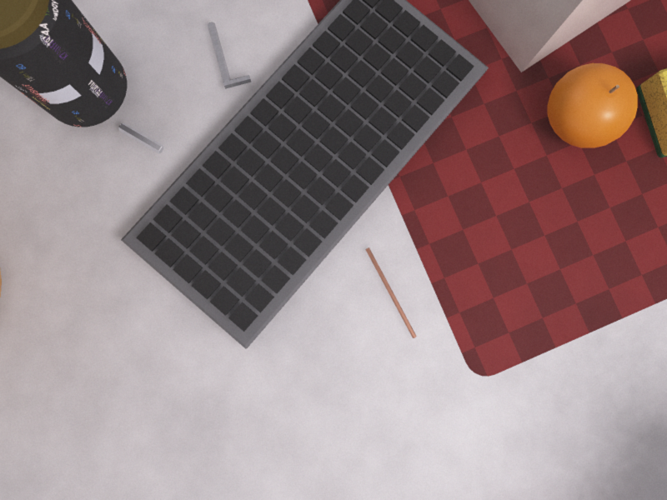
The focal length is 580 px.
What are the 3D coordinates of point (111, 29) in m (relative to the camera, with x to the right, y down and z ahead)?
(-0.186, -0.185, 0.482)

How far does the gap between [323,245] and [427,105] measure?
0.141 m

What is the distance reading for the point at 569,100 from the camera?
43.5cm

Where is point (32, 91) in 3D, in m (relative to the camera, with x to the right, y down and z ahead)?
(-0.204, -0.108, 0.391)

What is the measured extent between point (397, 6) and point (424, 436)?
0.348 m

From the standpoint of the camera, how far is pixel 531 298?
0.467m

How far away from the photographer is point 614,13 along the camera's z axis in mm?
496

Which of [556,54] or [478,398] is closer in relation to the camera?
[478,398]

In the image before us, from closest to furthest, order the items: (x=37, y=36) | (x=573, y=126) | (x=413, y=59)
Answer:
1. (x=37, y=36)
2. (x=573, y=126)
3. (x=413, y=59)

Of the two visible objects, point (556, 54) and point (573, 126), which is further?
point (556, 54)

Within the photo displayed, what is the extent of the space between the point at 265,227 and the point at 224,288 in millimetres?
57

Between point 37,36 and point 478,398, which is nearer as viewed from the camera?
point 37,36

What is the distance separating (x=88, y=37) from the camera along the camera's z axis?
0.392 metres

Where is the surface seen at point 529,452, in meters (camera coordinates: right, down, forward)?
(0.155, 0.160, 0.454)

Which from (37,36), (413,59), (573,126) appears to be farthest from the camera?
(413,59)

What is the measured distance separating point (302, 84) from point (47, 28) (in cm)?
18.8

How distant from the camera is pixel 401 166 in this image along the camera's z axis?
46.2 centimetres

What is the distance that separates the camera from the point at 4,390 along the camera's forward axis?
17.62 inches

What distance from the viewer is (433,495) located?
0.448 meters

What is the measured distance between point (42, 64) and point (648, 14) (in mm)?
482

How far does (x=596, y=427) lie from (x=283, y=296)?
0.269 metres

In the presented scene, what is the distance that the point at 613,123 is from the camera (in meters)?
0.430

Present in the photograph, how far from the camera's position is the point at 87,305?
0.457 metres
